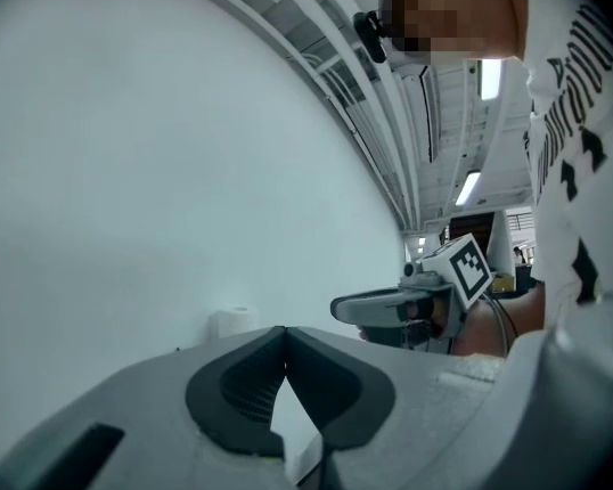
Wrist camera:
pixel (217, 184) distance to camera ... 39 cm
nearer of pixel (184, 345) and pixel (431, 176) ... pixel (184, 345)
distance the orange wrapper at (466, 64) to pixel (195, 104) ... no orange wrapper visible
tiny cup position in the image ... can't see any tiny cup
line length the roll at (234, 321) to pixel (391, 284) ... 251 cm
